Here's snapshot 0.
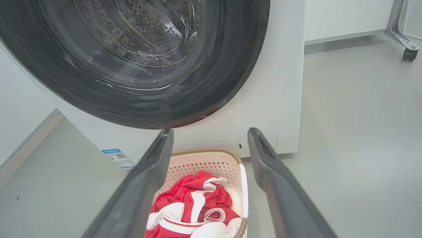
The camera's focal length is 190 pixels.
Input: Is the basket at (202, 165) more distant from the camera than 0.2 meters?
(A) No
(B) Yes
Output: (B)
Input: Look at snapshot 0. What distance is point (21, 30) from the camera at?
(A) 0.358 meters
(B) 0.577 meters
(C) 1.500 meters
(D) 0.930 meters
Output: (A)
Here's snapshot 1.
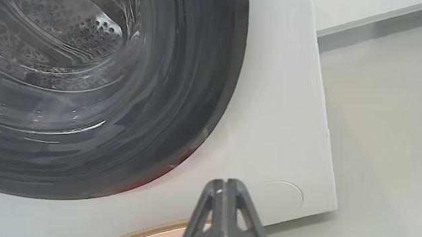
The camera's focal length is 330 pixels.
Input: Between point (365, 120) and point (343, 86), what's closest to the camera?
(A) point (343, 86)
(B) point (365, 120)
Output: (B)
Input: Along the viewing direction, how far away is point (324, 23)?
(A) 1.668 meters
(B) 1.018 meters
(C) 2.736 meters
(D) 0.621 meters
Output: (B)
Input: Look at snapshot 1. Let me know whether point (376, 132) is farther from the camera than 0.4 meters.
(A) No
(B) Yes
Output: (B)
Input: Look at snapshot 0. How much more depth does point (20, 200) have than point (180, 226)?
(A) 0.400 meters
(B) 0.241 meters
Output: (A)
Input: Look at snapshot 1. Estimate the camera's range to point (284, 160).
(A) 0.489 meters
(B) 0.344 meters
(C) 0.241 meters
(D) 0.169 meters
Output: (A)
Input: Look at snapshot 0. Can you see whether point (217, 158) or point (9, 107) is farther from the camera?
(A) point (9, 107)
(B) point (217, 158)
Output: (A)
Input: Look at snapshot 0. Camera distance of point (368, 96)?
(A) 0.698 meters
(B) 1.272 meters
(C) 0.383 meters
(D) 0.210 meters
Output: (A)
